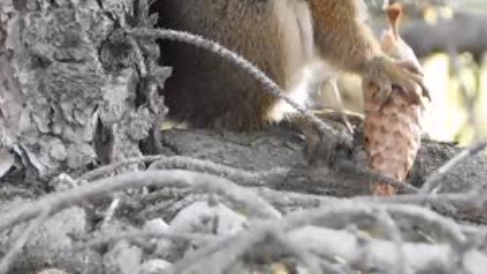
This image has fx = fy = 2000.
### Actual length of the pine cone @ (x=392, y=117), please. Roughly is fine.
approximately 7 cm

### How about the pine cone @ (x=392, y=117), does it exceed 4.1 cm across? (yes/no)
no

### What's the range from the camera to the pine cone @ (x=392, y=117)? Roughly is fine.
approximately 72 cm

